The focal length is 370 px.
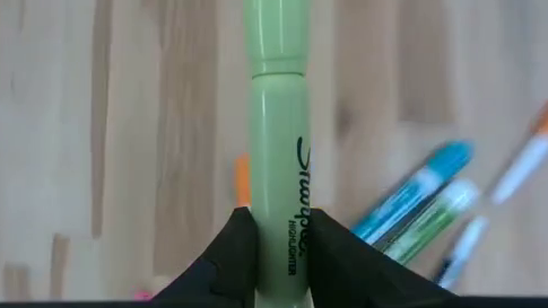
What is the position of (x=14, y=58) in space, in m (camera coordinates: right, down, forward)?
(-0.222, -0.082, 0.293)

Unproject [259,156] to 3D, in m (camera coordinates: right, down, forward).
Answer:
(-0.004, 0.001, 0.094)

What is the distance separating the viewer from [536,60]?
0.845ft

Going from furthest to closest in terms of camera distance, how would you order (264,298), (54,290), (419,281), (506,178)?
(54,290) > (506,178) > (264,298) > (419,281)

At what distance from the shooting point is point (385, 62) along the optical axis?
0.27m

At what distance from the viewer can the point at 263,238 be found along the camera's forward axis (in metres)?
0.09

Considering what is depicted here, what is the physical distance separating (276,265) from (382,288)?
0.04 meters

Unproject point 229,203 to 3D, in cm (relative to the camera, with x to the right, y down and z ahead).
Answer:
(-3.3, 3.7, 26.8)

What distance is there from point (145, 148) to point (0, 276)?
16.3cm

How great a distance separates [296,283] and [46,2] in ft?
1.06

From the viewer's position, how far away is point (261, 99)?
0.307ft

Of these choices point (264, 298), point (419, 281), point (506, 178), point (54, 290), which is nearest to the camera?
point (419, 281)

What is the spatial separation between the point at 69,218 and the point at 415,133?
0.27m

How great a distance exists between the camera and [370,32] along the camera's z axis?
0.27m

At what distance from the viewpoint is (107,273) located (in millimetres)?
272

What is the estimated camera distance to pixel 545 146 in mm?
244

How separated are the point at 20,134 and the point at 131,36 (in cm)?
12.5

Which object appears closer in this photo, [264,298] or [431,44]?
[264,298]

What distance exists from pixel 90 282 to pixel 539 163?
330 millimetres

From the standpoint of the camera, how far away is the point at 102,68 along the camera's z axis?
28.5cm

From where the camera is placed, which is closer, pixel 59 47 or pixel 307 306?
pixel 307 306

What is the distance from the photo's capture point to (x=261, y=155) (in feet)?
0.31
